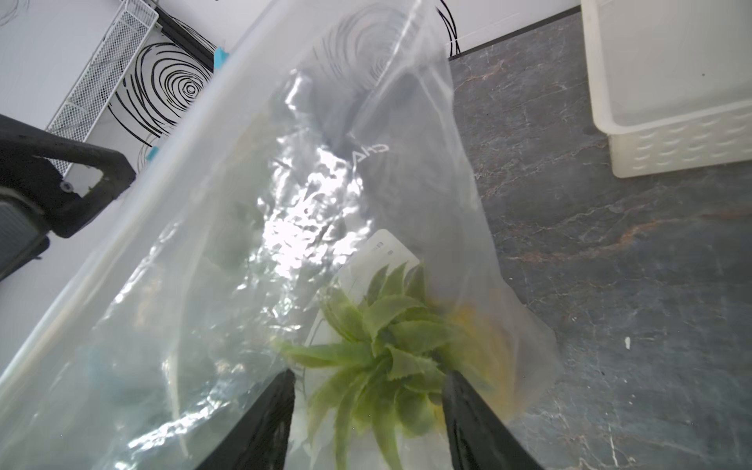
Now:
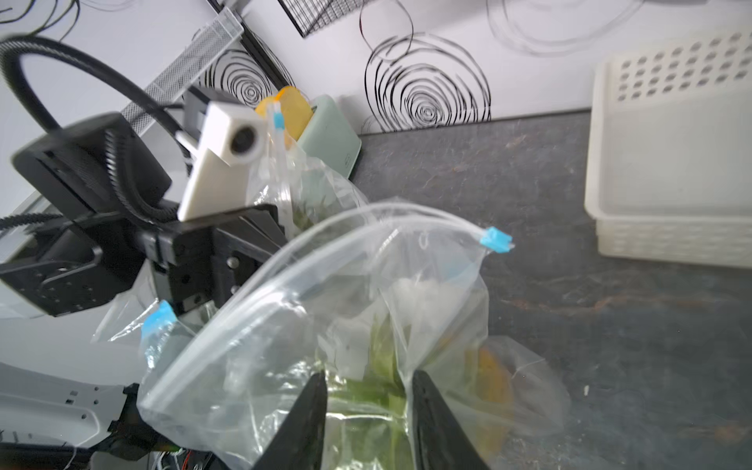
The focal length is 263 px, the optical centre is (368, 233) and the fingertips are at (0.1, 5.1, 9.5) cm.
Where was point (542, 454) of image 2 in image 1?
[588, 426]
